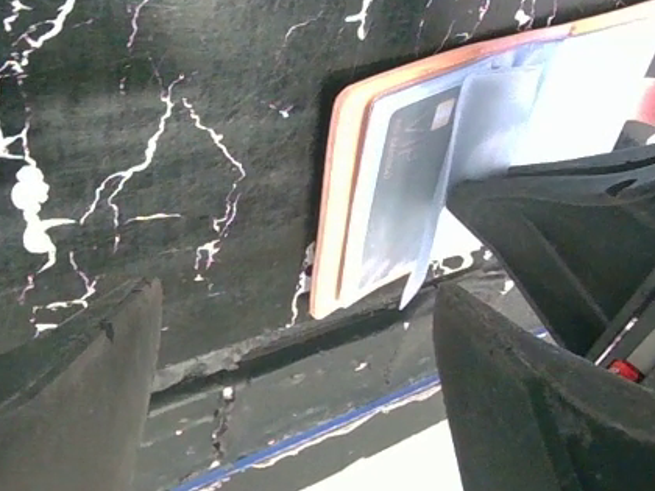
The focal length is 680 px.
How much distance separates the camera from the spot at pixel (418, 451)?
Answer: about 454 mm
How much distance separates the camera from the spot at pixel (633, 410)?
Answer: about 79 mm
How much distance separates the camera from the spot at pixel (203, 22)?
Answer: about 161 mm
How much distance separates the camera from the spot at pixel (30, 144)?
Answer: about 156 mm
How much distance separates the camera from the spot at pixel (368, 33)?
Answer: about 193 mm
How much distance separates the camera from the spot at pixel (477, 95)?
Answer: about 229 mm
